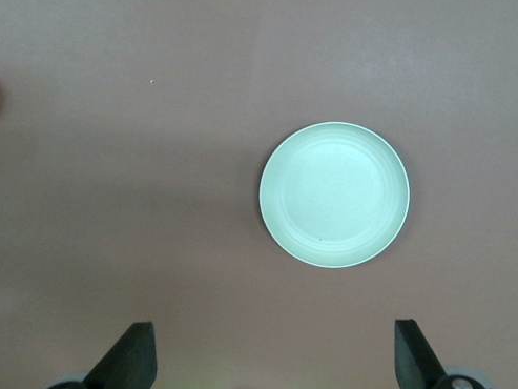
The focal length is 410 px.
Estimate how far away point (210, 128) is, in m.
0.623
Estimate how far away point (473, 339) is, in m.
0.663
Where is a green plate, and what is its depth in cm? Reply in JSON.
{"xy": [333, 184], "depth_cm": 62.5}
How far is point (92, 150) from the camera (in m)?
0.638
